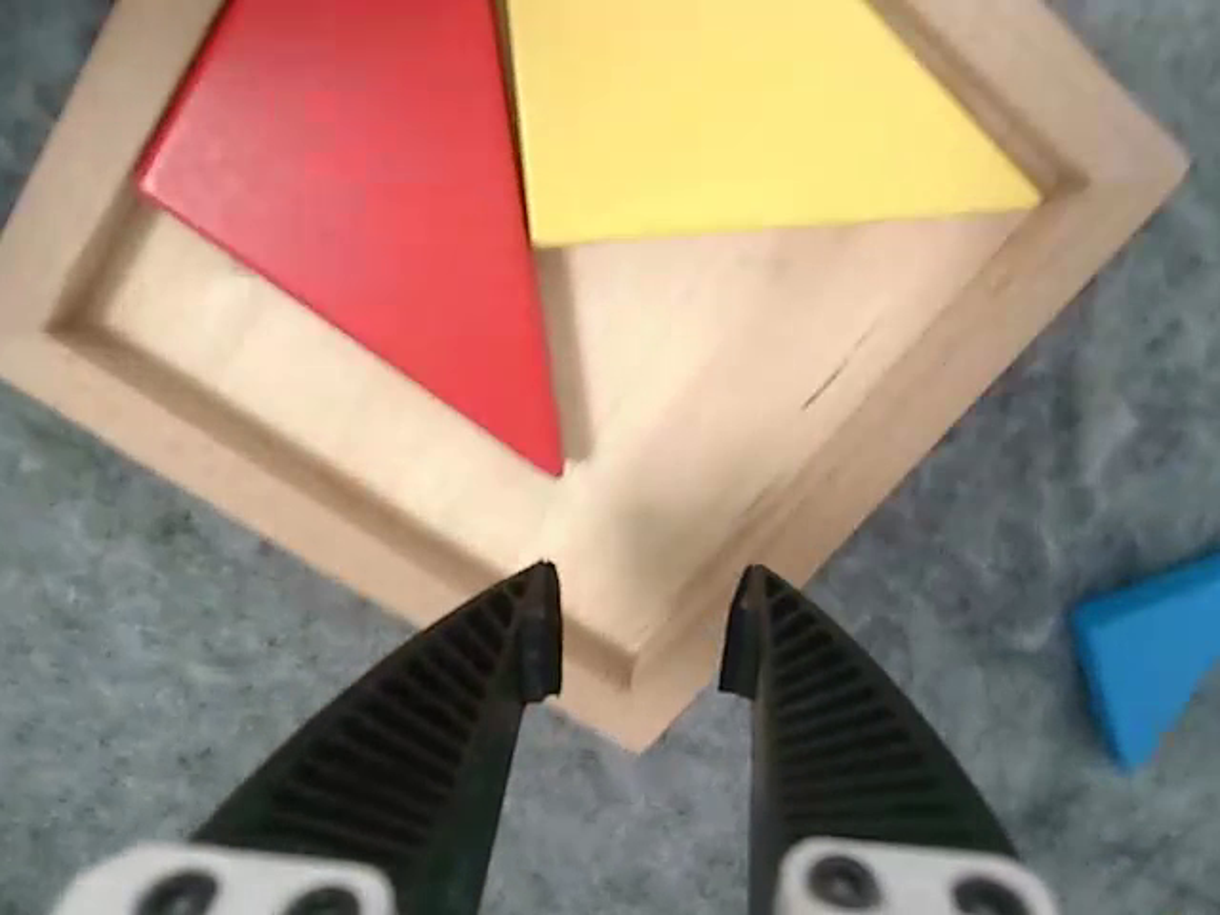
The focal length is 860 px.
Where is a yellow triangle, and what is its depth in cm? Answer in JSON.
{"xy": [744, 105], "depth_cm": 12.4}
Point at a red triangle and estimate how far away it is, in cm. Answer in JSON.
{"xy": [365, 191], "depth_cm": 12.6}
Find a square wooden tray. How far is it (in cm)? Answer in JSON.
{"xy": [1068, 212], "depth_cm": 13.1}
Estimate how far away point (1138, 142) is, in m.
0.124
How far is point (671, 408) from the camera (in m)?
0.142
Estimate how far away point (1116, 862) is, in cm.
18.2
